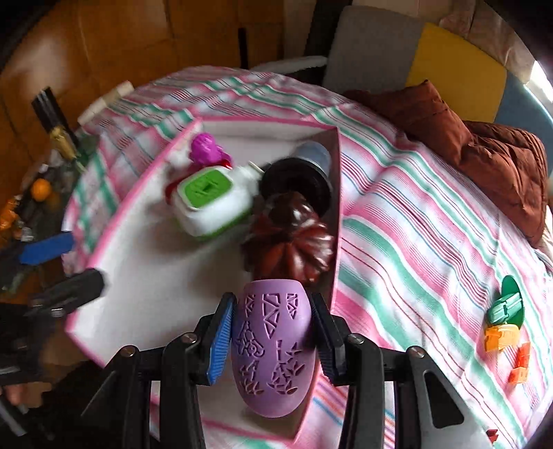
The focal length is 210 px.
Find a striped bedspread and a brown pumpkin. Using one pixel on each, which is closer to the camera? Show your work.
Striped bedspread: pixel (429, 251), depth ~ 17.1 cm
Brown pumpkin: pixel (289, 244), depth ~ 13.0 cm
Depths: 13.0 < 17.1
Answer: brown pumpkin
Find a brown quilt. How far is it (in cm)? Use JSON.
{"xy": [417, 111], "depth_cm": 23.4}
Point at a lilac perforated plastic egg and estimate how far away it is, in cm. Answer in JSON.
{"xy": [273, 343], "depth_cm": 8.8}
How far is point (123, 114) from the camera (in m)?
0.377
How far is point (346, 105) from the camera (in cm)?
31.2
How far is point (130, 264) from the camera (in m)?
0.165
